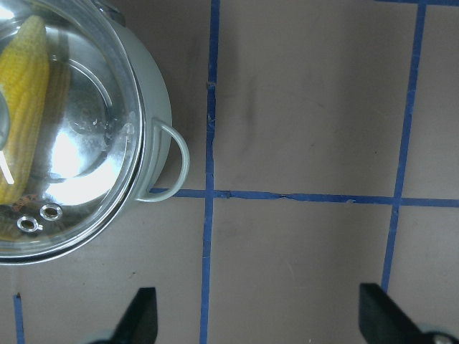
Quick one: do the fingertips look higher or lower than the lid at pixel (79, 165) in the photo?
lower
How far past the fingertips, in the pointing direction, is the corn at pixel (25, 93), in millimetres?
150
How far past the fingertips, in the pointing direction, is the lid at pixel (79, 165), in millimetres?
197
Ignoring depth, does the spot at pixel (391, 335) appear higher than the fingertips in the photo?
no
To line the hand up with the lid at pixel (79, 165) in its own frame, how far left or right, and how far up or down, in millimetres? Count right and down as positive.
[-174, -45]
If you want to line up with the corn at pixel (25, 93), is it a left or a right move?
left
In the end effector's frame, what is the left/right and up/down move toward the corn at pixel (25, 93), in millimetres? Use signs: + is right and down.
[-199, -115]
